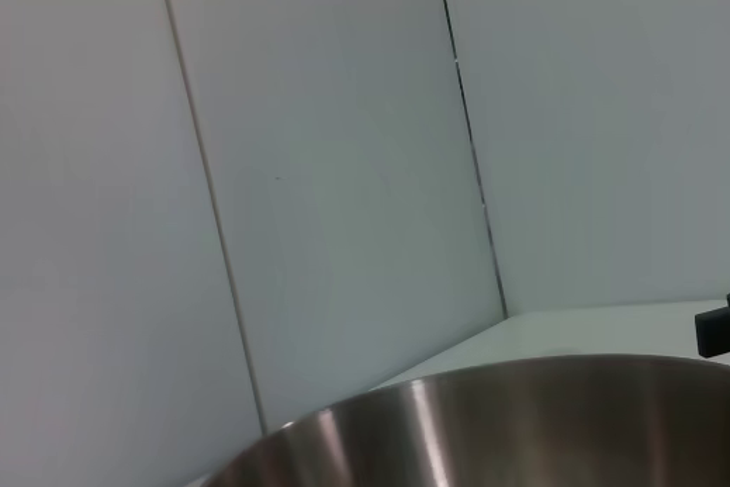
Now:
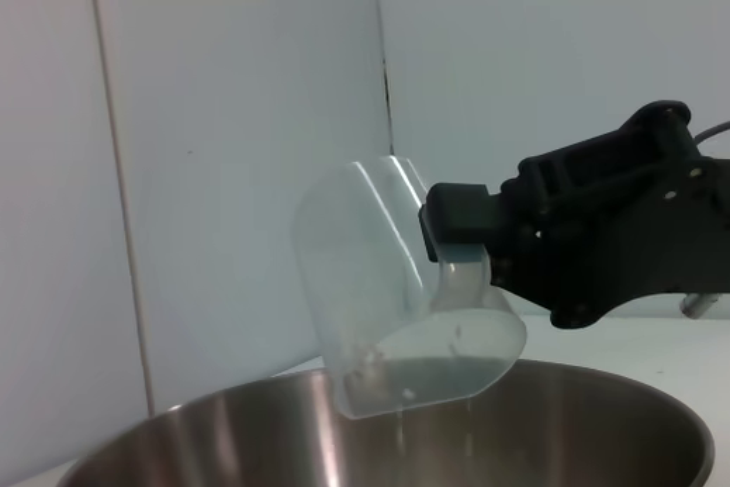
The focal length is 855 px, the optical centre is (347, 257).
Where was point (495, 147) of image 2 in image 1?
[576, 140]
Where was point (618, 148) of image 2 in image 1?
moved
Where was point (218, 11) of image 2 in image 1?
[292, 42]
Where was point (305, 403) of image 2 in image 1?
[408, 411]
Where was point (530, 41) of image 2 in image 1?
[601, 32]
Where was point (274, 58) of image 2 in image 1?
[349, 79]
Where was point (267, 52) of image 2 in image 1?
[341, 75]
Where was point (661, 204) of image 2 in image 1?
moved
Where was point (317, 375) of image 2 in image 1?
[418, 383]
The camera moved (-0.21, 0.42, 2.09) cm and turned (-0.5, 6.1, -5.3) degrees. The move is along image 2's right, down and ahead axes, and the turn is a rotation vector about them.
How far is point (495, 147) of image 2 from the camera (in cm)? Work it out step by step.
Match in image 1: (576, 140)
Lens distortion: small
With the camera's turn undone = (576, 140) rotated by (0.5, -6.1, 5.3) degrees = (491, 152)
Disparity in y = 152 − 147 = 5 px, too small to triangulate
Estimated depth ≈ 89.4 cm
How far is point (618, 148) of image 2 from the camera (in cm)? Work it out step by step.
Match in image 1: it moved, so can't triangulate
Estimated depth ≈ 32.6 cm
